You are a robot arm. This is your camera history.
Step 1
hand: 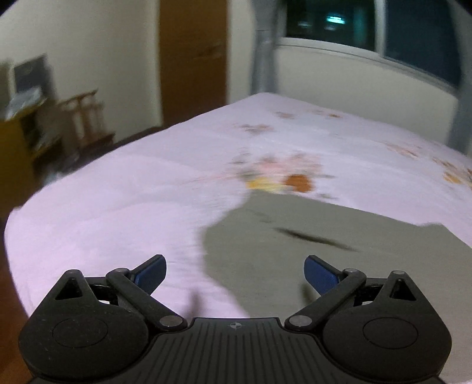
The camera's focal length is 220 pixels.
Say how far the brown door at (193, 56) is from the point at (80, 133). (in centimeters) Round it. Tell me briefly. The distance is about 117 centimeters.
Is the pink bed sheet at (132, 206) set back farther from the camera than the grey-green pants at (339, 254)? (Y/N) Y
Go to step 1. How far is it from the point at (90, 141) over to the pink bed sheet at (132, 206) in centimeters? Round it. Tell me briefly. roughly 138 centimeters
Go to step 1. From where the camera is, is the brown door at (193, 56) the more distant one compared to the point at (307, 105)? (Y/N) Y
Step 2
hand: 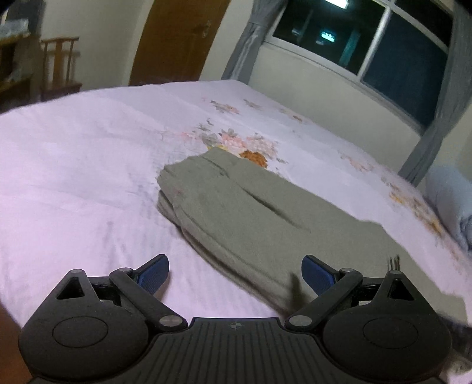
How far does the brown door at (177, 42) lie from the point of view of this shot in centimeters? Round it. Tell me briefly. The brown door at (177, 42) sits about 151 centimeters away.
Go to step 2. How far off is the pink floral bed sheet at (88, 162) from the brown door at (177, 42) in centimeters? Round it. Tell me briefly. ~193 centimeters
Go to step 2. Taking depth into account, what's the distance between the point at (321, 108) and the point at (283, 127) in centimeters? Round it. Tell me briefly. ~104 centimeters
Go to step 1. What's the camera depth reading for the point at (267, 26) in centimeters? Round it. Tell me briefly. Around 118 centimeters.
